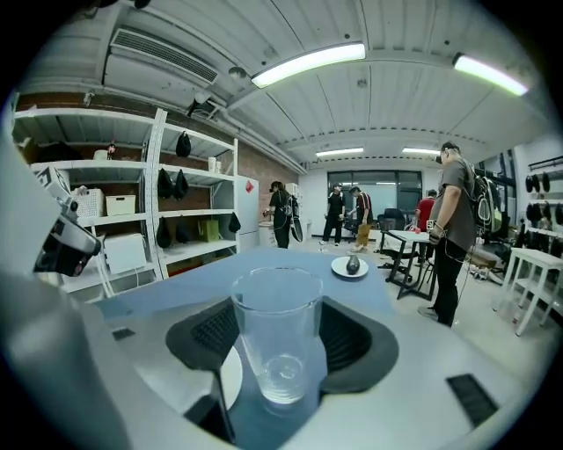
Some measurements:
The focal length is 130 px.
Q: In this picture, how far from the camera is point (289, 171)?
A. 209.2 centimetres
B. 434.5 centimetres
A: B
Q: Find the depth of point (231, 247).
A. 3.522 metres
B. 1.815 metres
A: B
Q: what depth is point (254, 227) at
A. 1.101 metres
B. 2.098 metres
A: B
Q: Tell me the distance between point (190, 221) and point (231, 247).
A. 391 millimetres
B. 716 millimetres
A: B
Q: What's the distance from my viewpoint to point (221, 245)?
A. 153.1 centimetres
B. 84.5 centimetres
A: A
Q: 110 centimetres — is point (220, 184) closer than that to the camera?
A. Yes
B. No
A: B
